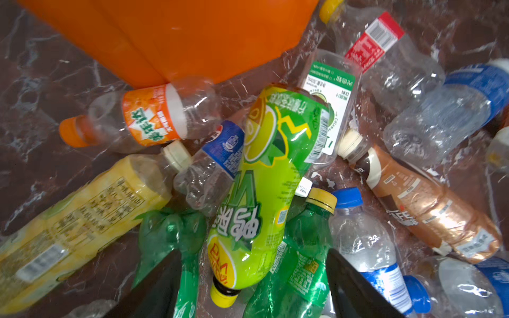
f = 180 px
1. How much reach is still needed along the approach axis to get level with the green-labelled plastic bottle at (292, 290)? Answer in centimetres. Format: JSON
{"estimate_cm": 3.2}
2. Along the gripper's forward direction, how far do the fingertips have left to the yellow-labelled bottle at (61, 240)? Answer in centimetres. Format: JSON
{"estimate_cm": 4.7}
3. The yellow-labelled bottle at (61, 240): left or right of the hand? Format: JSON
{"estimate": "left"}
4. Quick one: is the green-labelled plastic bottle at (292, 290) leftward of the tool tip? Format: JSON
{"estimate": false}
